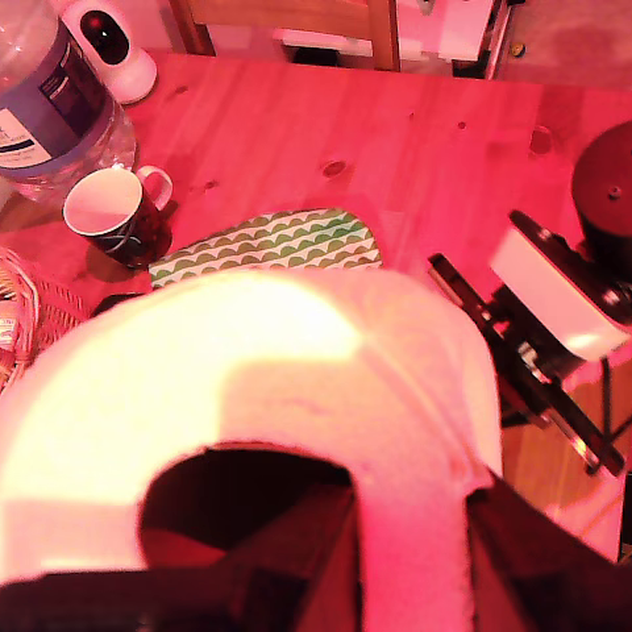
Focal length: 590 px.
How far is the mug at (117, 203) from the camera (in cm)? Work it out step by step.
True size ≈ 9.8 cm
Edge pixels: (117, 166), (117, 261)
Apparent size = 261 - 166 = 95 px
Depth = focal length · true size / apparent size = 590 · 9.8 / 95 = 60.9 cm
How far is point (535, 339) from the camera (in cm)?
32.4
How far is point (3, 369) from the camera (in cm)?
47.7
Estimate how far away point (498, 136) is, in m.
0.673
